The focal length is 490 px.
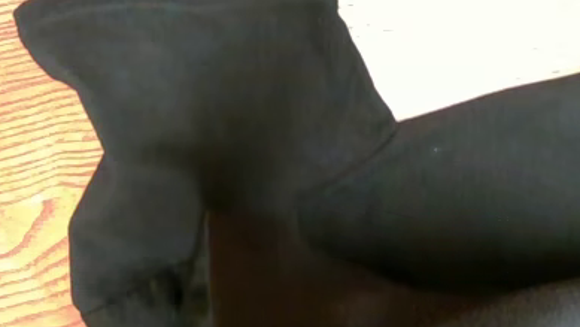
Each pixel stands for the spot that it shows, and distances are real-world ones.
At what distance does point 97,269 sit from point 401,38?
0.19 meters

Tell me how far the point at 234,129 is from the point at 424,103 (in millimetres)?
96

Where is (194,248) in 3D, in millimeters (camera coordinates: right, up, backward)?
(-48, -43, -245)

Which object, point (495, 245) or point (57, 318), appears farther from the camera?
point (57, 318)

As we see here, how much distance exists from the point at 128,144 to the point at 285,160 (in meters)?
0.08

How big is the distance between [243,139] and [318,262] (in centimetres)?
7.1

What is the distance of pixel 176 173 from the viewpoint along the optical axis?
9.58 inches

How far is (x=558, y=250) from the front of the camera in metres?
0.24

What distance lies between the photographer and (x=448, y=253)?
0.807 feet

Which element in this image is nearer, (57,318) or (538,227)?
(538,227)

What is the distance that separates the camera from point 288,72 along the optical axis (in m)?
0.24

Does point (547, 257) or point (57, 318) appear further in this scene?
point (57, 318)

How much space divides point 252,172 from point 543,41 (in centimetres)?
15.9

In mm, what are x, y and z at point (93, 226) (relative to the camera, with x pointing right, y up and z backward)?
(-96, -31, -241)

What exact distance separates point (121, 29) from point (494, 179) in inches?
7.87

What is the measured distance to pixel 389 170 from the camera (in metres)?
0.24

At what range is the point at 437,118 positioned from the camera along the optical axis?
24.1 centimetres

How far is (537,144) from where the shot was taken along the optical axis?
0.24 meters

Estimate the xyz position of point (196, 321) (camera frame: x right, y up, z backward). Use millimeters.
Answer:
(-47, -80, -245)

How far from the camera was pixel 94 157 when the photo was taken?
0.26 metres

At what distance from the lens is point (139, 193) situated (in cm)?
24.0
